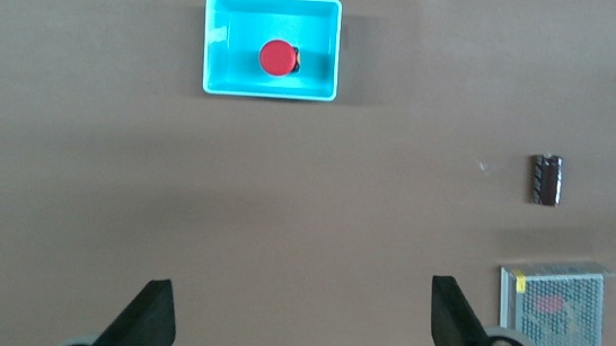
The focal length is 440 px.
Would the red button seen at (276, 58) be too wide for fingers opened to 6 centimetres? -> No
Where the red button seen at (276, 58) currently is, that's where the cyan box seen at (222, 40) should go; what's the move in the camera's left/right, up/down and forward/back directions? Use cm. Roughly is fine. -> Right by 7 centimetres, then down by 3 centimetres, then back by 5 centimetres
